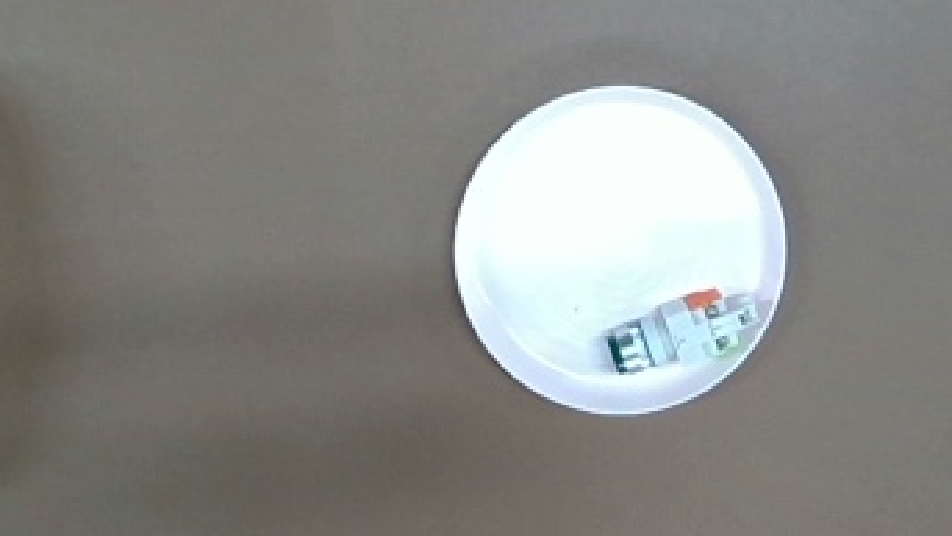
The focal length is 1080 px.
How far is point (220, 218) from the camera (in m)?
0.63
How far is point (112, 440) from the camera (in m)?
0.65
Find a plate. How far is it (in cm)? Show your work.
Location: (617, 204)
Opposite edges: (456, 249), (784, 249)
Apparent size = 784 - 456 = 328 px
Physical size: about 18.5 cm
Distance = focal length * physical size / apparent size = 1080 * 18.5 / 328 = 60.9 cm
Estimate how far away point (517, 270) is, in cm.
62.1
